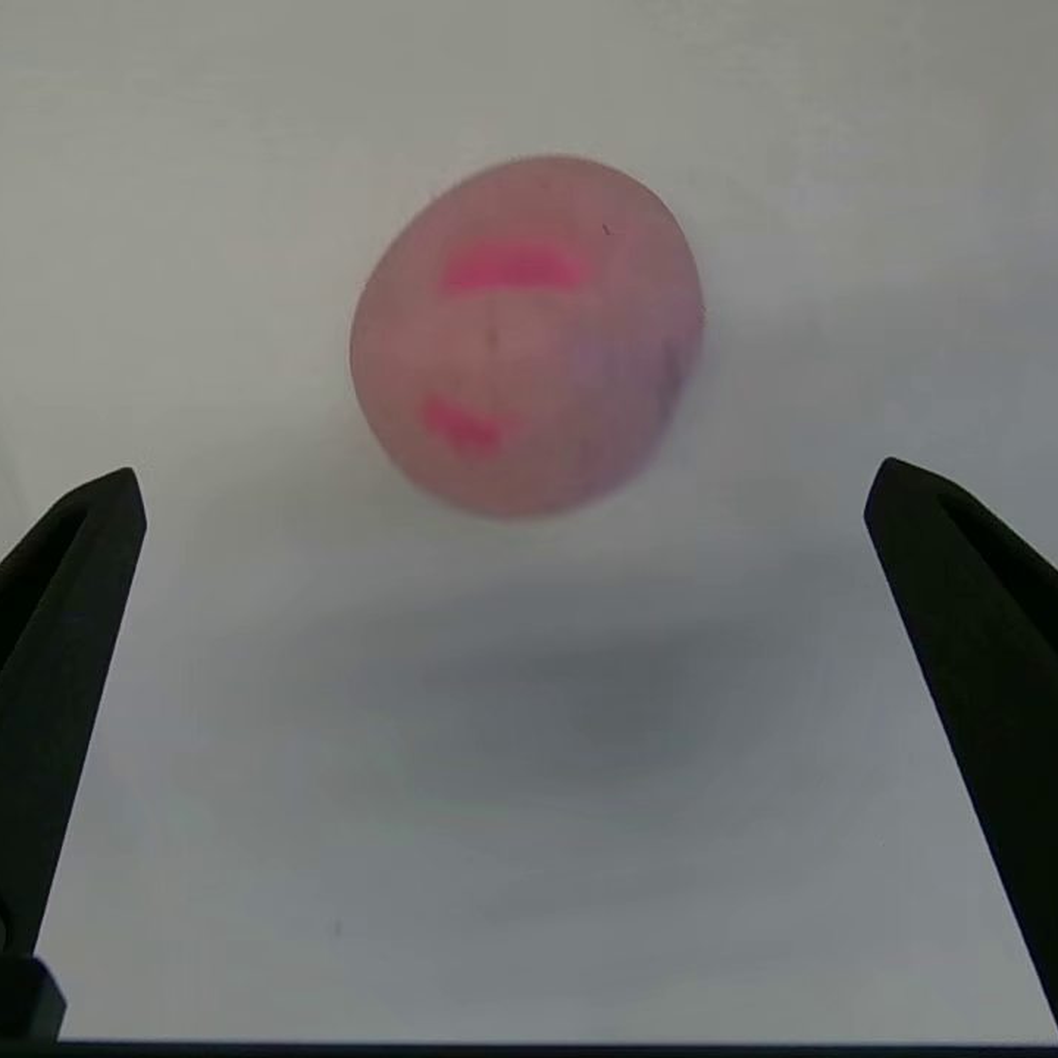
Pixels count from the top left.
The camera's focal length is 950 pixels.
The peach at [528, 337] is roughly 8 cm across.
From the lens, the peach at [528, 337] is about 21 cm away.
